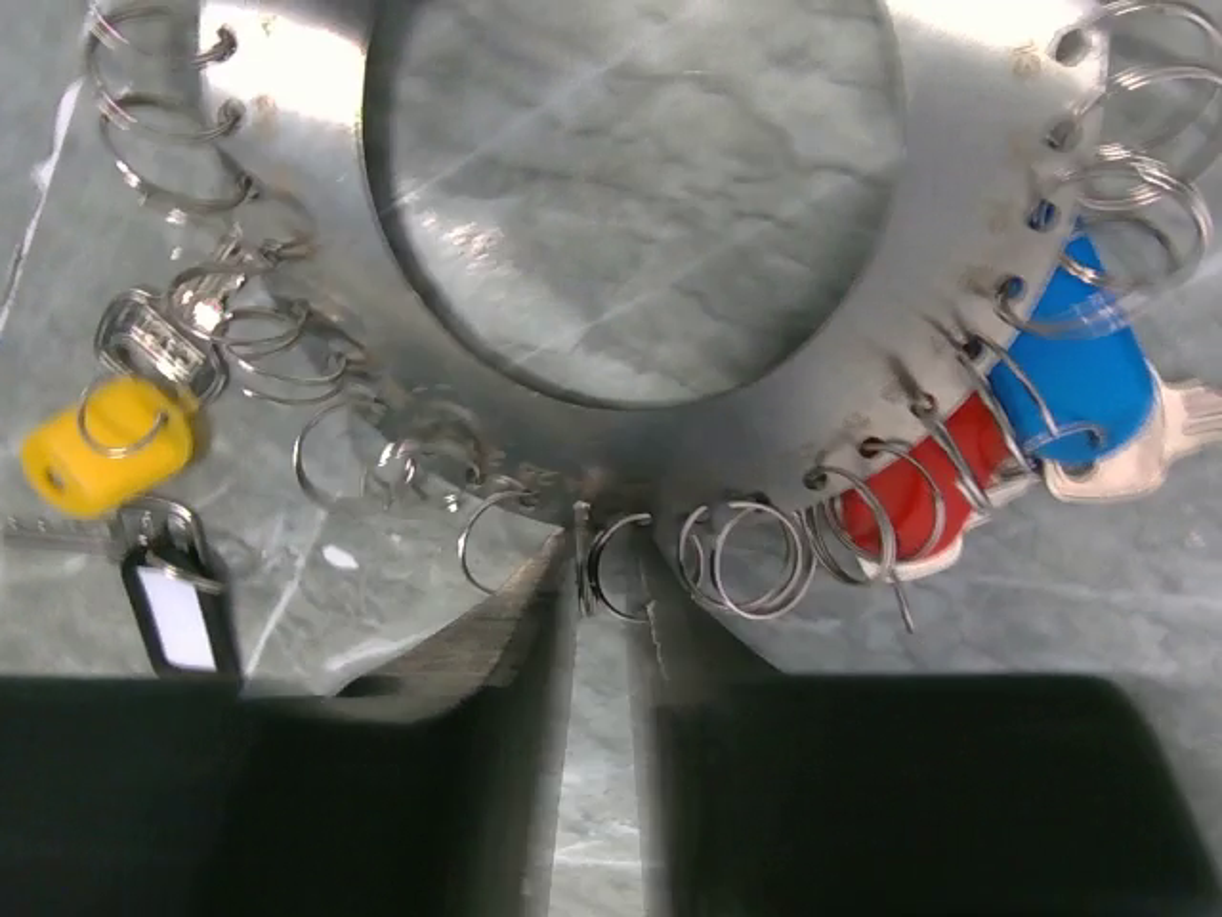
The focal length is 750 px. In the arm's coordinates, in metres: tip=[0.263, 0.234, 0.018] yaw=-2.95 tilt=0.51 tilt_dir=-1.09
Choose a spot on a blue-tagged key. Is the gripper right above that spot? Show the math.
Blue-tagged key: at (1093, 381)
Going straight down, the gripper lands at: (602, 539)
Gap right in the picture: about 0.084 m
Gap up in the picture: about 0.039 m
Picture right, in the arm's axes = (cos(yaw), sin(yaw)) = (cos(-2.95), sin(-2.95)) = (-0.982, -0.190)
Picture up, in the arm's axes = (-sin(yaw), cos(yaw)) = (0.190, -0.982)
Move = gap right * picture right + gap up * picture up = 0.084 * (-0.982, -0.190) + 0.039 * (0.190, -0.982) = (-0.075, -0.054) m
New position = tip + move = (0.263, 0.234) + (-0.075, -0.054) = (0.188, 0.180) m
Length of the move = sqrt((-0.075)^2 + (-0.054)^2) = 0.092 m
Lined up (within 0.02 m)? 0.092 >= 0.02, so no
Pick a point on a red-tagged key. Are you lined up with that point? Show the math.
Red-tagged key: at (902, 488)
Going straight down, the gripper lands at: (602, 539)
Gap right in the picture: about 0.056 m
Gap up in the picture: about 0.017 m
Picture right, in the arm's axes = (cos(yaw), sin(yaw)) = (cos(-2.95), sin(-2.95)) = (-0.982, -0.190)
Picture up, in the arm's axes = (-sin(yaw), cos(yaw)) = (0.190, -0.982)
Move = gap right * picture right + gap up * picture up = 0.056 * (-0.982, -0.190) + 0.017 * (0.190, -0.982) = (-0.052, -0.027) m
New position = tip + move = (0.263, 0.234) + (-0.052, -0.027) = (0.211, 0.207) m
Length of the move = sqrt((-0.052)^2 + (-0.027)^2) = 0.059 m
Lined up (within 0.02 m)? 0.059 >= 0.02, so no
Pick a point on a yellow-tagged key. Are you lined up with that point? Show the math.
Yellow-tagged key: at (125, 440)
Going straight down, the gripper lands at: (602, 539)
Gap right in the picture: about -0.098 m
Gap up in the picture: about 0.018 m
Picture right, in the arm's axes = (cos(yaw), sin(yaw)) = (cos(-2.95), sin(-2.95)) = (-0.982, -0.190)
Picture up, in the arm's axes = (-sin(yaw), cos(yaw)) = (0.190, -0.982)
Move = gap right * picture right + gap up * picture up = -0.098 * (-0.982, -0.190) + 0.018 * (0.190, -0.982) = (0.100, 0.001) m
New position = tip + move = (0.263, 0.234) + (0.100, 0.001) = (0.363, 0.235) m
Length of the move = sqrt(0.100^2 + 0.001^2) = 0.100 m
Lined up (within 0.02 m)? 0.100 >= 0.02, so no
